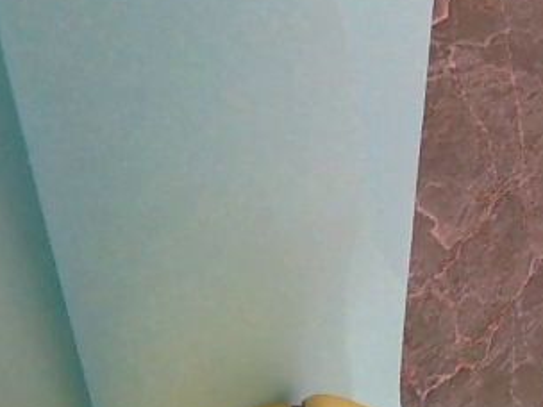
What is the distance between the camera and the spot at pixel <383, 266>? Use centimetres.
10 centimetres
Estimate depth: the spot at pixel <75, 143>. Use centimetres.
7 centimetres
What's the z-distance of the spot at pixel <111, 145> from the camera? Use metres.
0.07 metres
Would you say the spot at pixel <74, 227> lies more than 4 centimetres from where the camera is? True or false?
true
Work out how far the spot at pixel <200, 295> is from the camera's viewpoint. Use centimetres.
8 centimetres
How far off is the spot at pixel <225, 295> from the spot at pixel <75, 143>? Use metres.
0.03 metres
